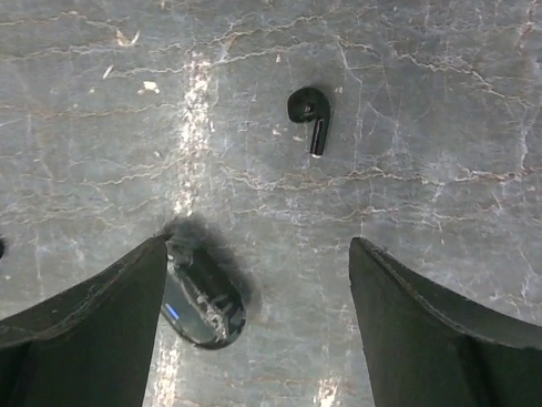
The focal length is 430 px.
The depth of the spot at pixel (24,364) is 61 millimeters.
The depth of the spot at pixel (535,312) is 208 millimeters.
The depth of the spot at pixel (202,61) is 197 millimeters.
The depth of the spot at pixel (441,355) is 75 millimeters.
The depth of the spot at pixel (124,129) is 215 millimeters.
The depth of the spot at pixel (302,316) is 232 millimeters.
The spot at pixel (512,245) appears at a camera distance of 199 millimeters.
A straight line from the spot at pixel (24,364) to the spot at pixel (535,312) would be 219 millimeters long.
